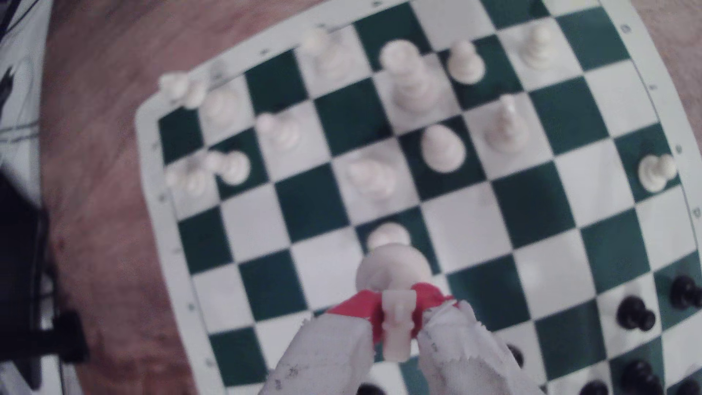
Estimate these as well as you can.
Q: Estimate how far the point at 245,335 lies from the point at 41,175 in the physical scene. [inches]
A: 11 inches
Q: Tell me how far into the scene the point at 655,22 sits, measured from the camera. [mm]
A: 203 millimetres
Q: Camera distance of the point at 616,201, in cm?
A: 21 centimetres
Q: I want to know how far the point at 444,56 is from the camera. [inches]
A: 9 inches
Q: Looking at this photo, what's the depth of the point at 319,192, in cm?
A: 25 centimetres
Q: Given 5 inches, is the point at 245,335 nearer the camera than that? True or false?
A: False
